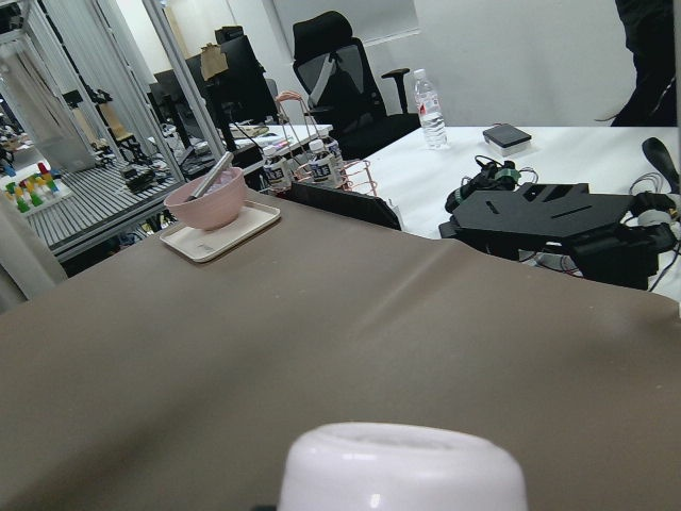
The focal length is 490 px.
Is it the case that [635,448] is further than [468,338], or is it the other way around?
[468,338]

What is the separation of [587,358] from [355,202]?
1.802 feet

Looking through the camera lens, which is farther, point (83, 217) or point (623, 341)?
point (83, 217)

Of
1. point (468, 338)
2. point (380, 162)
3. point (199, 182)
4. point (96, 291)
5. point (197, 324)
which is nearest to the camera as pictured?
point (468, 338)

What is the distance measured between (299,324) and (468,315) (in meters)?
0.238

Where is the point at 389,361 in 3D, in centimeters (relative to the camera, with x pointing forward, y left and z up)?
(56.5, -5.5, -12.3)

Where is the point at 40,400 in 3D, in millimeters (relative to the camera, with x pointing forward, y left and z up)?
(751, 461, -225)

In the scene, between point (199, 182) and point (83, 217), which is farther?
point (83, 217)

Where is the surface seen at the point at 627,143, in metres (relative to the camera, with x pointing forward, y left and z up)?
(1.075, -0.625, 0.243)

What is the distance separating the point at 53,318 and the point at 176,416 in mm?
577

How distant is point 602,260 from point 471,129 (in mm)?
976

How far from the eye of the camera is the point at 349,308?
27.06 inches

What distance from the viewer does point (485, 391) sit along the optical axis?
0.480m

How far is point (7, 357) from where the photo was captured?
935mm

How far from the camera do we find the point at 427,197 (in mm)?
1184

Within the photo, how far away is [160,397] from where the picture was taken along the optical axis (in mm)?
654

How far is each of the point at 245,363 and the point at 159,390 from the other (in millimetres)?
127

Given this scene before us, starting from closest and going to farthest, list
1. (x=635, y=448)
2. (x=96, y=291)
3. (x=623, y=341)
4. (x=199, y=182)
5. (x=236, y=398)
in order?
1. (x=635, y=448)
2. (x=623, y=341)
3. (x=236, y=398)
4. (x=96, y=291)
5. (x=199, y=182)

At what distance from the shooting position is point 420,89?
4.654ft

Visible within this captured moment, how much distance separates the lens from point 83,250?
5.796 feet

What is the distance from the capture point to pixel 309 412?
1.762ft

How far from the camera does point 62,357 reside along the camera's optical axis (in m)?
0.856

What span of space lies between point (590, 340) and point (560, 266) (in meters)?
0.226
